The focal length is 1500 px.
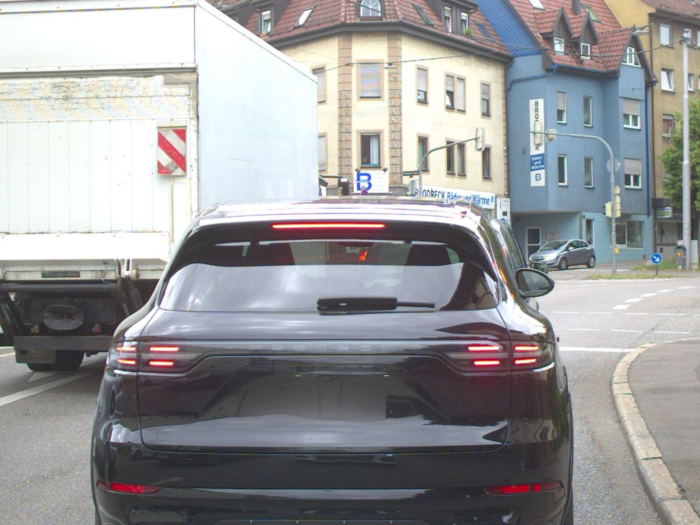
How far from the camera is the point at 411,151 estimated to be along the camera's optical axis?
6902 centimetres

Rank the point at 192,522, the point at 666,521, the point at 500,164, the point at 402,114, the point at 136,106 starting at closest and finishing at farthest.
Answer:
the point at 192,522
the point at 666,521
the point at 136,106
the point at 402,114
the point at 500,164

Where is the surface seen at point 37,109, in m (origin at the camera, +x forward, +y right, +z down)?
(13.40, -2.78, -1.35)

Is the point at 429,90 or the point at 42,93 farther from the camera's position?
the point at 429,90

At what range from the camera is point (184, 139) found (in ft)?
43.1

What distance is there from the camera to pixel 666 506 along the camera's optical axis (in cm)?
795

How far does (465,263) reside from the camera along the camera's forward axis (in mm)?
5625

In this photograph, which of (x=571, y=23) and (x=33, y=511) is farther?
(x=571, y=23)

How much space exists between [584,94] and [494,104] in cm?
594

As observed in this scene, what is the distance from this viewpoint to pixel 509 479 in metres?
5.66

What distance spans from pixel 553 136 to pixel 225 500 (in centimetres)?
5877

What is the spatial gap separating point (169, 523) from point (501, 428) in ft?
4.18

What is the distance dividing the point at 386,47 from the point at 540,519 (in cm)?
6444

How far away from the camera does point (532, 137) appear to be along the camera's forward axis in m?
78.4

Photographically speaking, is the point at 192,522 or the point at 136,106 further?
the point at 136,106

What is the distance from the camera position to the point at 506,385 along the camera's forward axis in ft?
18.1

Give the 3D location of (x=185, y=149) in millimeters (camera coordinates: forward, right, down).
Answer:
(13148, -1437, -980)

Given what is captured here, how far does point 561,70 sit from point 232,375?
242ft

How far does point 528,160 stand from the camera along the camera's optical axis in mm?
78471

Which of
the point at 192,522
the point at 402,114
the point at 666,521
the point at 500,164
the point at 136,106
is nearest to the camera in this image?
the point at 192,522

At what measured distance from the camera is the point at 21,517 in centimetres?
792

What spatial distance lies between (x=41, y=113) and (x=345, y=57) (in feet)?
187

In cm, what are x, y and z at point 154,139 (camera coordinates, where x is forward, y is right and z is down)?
(1324, -172, -108)
